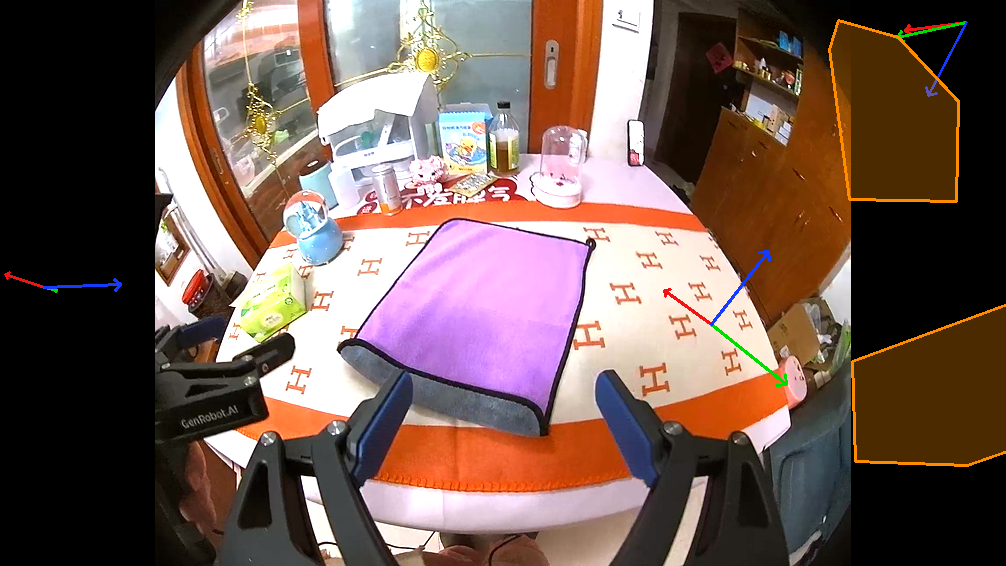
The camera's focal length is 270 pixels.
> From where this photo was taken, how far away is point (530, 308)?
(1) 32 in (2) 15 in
(2)
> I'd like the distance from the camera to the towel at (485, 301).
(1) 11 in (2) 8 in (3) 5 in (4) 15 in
(4)
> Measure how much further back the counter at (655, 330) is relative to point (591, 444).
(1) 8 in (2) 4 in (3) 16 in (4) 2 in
(2)
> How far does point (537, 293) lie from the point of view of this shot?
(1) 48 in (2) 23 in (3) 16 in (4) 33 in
(3)
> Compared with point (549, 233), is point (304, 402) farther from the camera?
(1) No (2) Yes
(1)
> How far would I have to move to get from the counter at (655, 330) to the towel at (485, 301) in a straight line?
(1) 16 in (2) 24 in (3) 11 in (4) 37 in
(3)
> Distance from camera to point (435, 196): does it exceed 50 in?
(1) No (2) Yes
(1)
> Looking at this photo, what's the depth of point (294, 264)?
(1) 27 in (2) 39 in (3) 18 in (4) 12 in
(3)
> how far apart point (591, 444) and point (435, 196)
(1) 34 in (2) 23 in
(2)
